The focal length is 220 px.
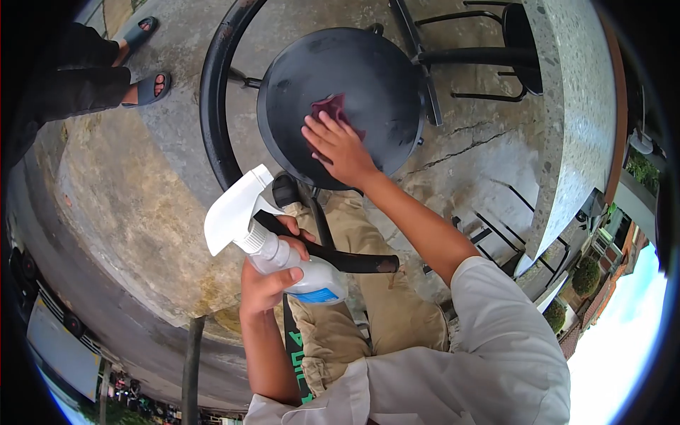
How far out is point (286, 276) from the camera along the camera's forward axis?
22.7 centimetres

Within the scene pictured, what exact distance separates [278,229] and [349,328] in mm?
411

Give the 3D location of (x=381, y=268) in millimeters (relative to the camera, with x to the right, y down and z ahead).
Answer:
(69, 75, 357)

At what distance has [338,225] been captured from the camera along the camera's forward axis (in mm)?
870

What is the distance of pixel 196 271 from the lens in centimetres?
125.5

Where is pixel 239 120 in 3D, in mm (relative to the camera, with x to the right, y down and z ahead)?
(-397, -404, 721)

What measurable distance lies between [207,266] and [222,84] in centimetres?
140.9

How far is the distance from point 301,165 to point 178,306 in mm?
1730

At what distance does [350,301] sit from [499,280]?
4.319 feet

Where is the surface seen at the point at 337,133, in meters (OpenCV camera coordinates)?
(-0.007, -0.180, 0.411)

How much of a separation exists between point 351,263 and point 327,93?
0.500 metres

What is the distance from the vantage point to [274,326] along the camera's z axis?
0.307m

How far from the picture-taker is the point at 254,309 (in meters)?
0.251

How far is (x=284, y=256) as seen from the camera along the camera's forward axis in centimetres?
23.2

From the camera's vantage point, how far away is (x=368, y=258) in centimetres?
35.2

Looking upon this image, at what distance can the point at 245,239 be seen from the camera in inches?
7.19

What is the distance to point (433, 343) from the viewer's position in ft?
1.396
